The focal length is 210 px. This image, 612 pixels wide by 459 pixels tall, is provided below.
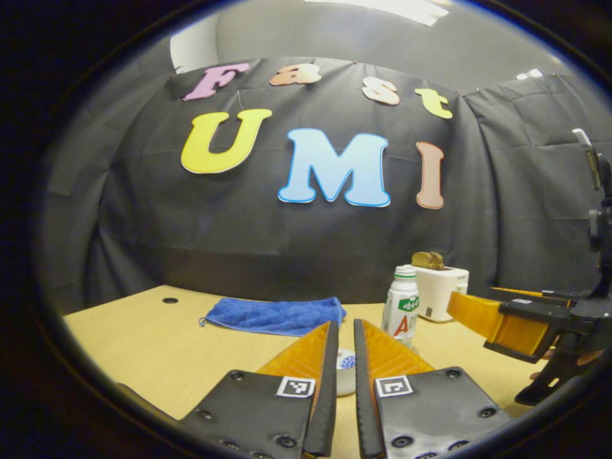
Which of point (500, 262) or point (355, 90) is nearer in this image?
point (500, 262)

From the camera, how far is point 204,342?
344 mm

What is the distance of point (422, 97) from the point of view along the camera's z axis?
0.699 metres

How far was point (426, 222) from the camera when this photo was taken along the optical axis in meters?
0.667

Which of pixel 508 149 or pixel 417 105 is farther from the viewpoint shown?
pixel 417 105

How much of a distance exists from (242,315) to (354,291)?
39.5 centimetres

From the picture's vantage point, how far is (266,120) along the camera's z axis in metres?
0.710

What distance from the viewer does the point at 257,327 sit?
45.3 centimetres

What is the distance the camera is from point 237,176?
0.691m

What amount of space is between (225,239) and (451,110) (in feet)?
4.026

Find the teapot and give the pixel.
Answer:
(345, 370)

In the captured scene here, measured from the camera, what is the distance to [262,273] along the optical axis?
0.677 m

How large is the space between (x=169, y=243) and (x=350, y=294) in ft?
2.372

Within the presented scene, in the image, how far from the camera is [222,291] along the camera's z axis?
677 millimetres

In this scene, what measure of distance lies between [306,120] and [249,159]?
278 millimetres

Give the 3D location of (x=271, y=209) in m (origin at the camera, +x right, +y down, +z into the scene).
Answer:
(-0.118, -0.076, 0.687)

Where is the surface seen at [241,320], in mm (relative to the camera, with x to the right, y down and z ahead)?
(-175, 255, 460)
